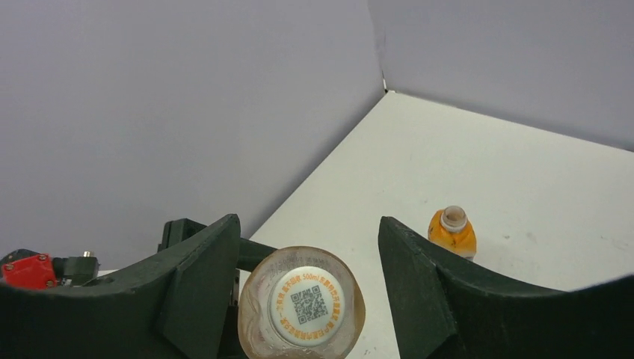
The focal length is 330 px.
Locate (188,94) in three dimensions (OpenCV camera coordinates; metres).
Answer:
(-0.211, -0.141, 0.542)

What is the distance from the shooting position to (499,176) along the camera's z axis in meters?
0.661

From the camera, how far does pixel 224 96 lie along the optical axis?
1.935 feet

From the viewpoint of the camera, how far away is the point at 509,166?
66.8cm

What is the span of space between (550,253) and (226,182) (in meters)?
0.604

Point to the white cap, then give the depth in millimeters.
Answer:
(306, 296), 127 millimeters

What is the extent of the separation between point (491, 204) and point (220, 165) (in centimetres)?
53.4

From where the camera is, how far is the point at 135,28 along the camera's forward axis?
1.484 feet

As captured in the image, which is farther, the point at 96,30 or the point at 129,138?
the point at 129,138

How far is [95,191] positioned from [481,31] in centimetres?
75.2

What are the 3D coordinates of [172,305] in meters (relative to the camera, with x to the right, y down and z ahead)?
(-0.034, 0.030, 0.077)

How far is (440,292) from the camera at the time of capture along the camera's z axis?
0.077m

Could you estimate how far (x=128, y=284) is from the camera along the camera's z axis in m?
0.068

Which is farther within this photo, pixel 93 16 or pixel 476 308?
pixel 93 16

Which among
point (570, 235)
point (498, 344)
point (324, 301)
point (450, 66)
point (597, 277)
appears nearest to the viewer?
point (498, 344)

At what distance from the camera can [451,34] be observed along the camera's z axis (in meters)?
0.683

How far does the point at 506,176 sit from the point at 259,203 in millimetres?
533

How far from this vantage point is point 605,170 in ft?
1.962
